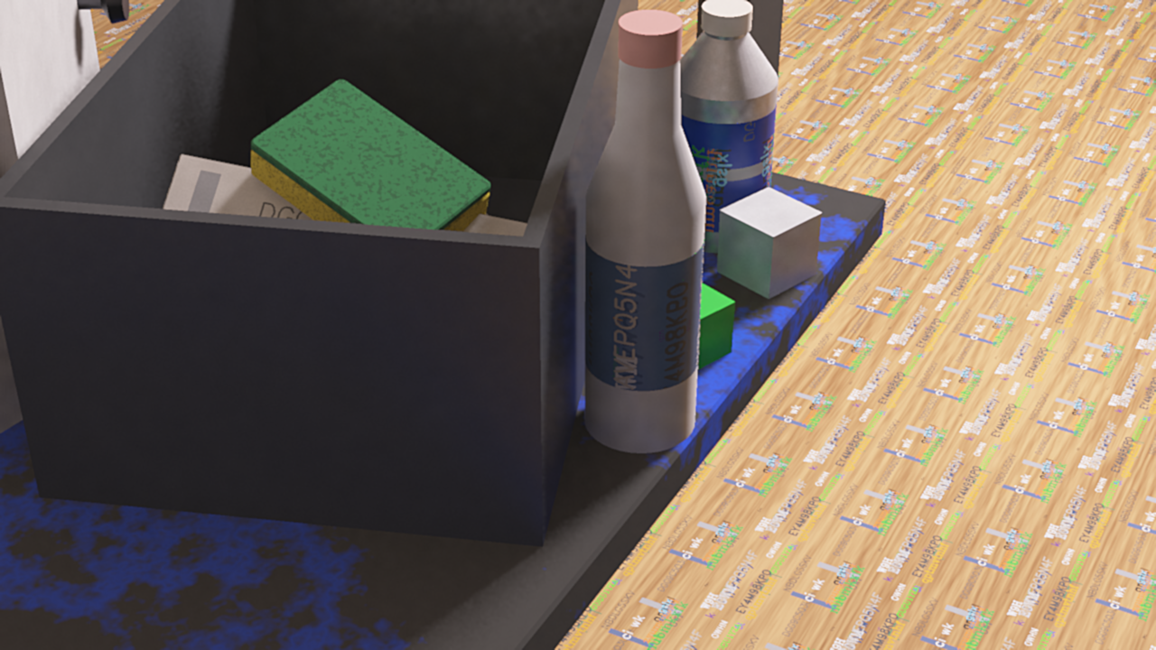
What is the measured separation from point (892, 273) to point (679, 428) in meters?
1.803

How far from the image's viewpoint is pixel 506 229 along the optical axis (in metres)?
0.895

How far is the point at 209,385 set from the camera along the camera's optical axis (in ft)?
2.672

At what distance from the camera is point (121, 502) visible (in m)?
0.863

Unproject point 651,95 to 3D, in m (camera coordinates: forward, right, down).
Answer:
(0.807, 0.035, -0.109)

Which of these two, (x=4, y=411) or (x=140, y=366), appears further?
(x=4, y=411)

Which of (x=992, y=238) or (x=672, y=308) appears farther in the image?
(x=992, y=238)

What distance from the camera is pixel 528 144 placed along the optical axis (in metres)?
1.140

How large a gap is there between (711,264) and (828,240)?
0.083 meters

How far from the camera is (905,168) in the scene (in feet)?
9.652

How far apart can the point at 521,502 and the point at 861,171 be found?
2198 millimetres

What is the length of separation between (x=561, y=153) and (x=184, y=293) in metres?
0.189

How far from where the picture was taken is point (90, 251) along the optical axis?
782 millimetres

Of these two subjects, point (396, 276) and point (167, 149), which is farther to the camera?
point (167, 149)

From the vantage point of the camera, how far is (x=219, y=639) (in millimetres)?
783

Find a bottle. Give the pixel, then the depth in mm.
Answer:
[644, 253], 836 mm

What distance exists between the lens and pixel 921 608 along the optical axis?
200.6cm

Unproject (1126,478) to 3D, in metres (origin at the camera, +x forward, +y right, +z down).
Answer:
(2.216, 0.713, 0.199)
